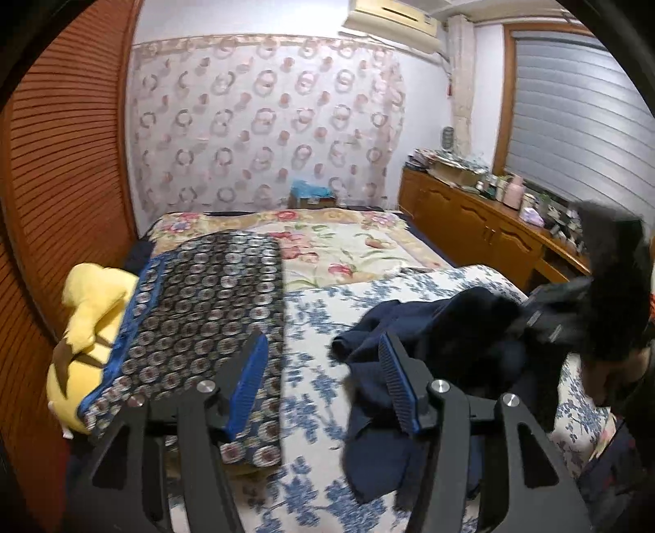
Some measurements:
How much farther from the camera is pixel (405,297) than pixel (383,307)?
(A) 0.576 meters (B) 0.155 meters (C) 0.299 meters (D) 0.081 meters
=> (D)
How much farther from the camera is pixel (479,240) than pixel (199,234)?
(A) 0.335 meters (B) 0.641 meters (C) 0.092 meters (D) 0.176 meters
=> (A)
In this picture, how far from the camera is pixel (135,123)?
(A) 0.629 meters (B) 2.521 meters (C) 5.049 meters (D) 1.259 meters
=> (D)
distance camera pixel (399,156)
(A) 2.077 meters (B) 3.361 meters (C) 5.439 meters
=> (A)
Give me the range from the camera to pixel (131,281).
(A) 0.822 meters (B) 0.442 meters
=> (B)
